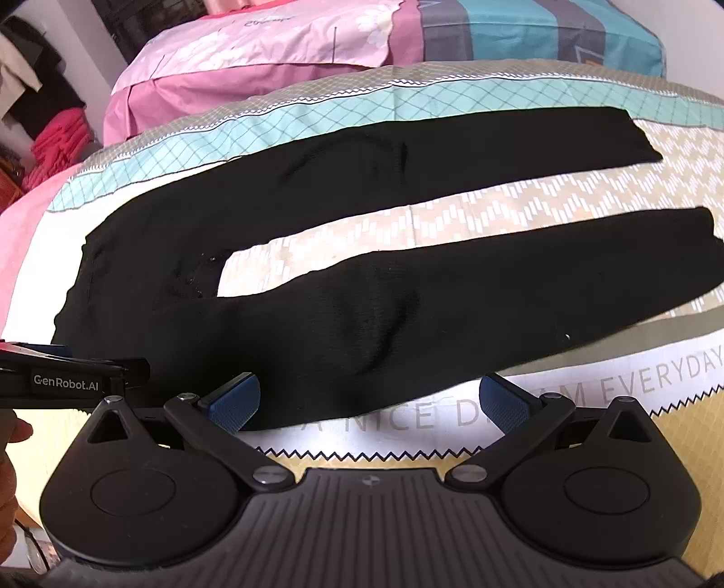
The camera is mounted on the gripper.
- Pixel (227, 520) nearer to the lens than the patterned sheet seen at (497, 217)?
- yes
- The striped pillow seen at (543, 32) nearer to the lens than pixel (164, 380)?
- no
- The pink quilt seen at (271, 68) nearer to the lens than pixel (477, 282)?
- no
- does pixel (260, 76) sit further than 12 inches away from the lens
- yes
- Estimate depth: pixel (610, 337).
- It's about 0.213 metres away.
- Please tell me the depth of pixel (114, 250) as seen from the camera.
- Depth: 0.365 metres.
